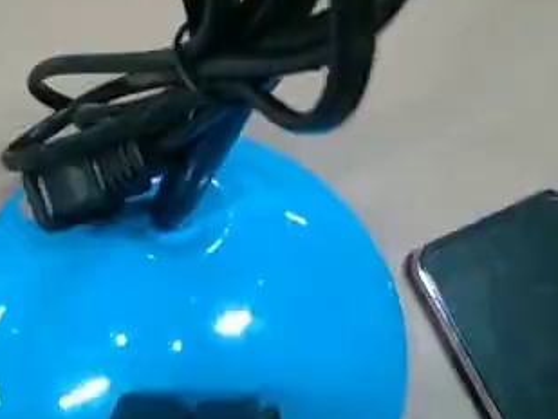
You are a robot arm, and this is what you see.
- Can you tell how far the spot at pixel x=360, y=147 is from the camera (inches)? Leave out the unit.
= 10.3
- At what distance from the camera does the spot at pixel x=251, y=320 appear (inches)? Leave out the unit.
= 8.6
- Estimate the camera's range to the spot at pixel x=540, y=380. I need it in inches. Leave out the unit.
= 9.5
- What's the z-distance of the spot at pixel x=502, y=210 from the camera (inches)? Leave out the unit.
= 10.3
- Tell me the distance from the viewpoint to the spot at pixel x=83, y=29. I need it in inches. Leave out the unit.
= 9.6
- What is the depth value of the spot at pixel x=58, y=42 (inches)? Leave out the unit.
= 9.5
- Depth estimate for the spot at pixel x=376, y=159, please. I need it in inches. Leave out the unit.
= 10.3
